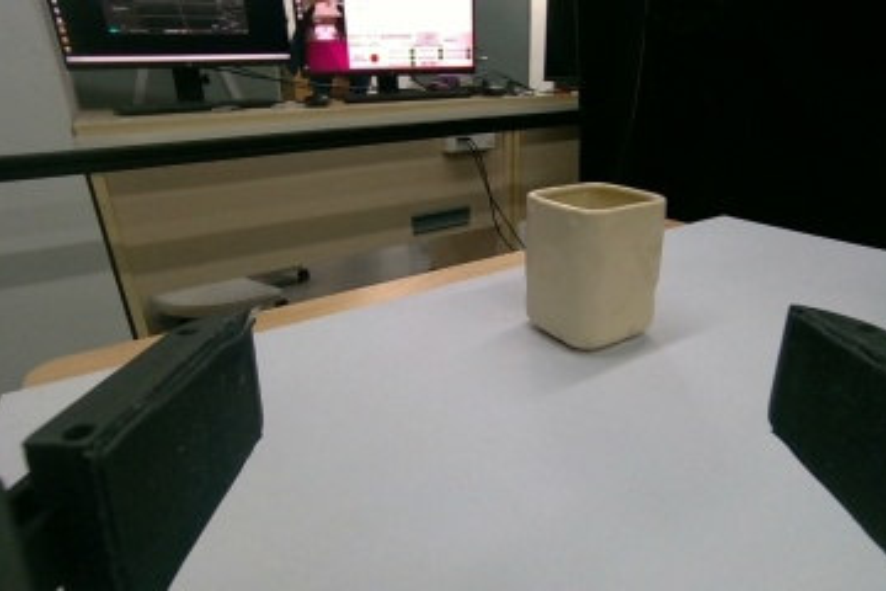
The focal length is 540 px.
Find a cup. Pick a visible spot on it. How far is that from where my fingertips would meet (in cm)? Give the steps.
Where the fingertips would meet: pixel (504, 331), depth: about 11.4 cm
Cup: pixel (594, 220), depth: about 35.2 cm
Ahead = object depth - fingertip depth = 35.2 - 11.4 = 23.8 cm
Right of the fingertips: about 8.0 cm
Down from the fingertips: about -5.7 cm
Total distance = sqrt(ahead^2 + right^2 + down^2) = sqrt(23.8^2 + 8.0^2 + (-5.7)^2) = 25.7 cm
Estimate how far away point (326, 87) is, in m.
1.82
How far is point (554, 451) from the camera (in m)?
0.29
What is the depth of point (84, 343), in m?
1.27
